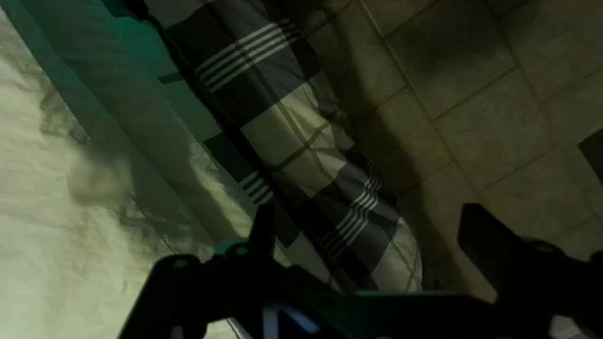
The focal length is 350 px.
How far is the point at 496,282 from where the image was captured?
130 mm

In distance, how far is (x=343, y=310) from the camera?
0.082 m

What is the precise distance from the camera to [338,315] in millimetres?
80

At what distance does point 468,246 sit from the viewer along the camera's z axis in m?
0.152

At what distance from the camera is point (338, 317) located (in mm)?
79

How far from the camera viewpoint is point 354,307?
8.3 cm
